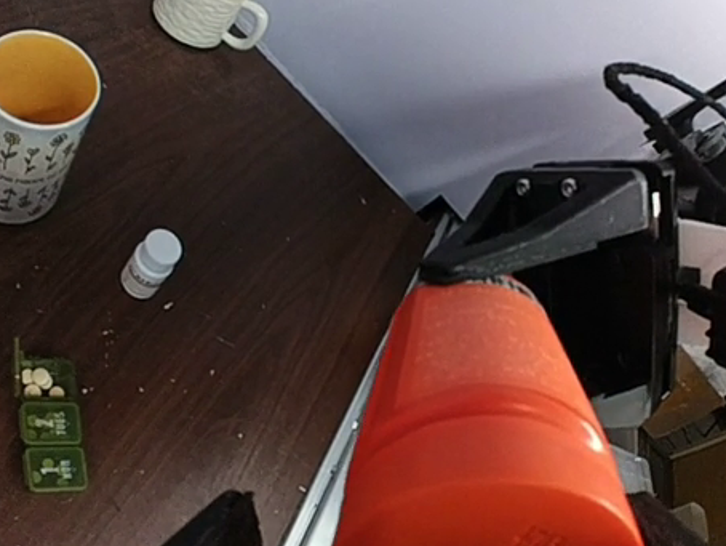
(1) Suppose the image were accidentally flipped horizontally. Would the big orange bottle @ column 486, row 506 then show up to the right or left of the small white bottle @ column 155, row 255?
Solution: left
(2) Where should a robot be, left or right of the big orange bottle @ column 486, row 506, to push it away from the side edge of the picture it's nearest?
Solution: right
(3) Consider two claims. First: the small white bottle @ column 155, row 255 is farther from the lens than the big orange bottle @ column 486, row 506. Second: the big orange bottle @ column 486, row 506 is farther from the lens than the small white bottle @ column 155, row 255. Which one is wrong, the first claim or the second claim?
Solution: the second claim
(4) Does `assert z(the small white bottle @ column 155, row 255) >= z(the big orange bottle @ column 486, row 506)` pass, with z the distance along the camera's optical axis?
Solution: yes
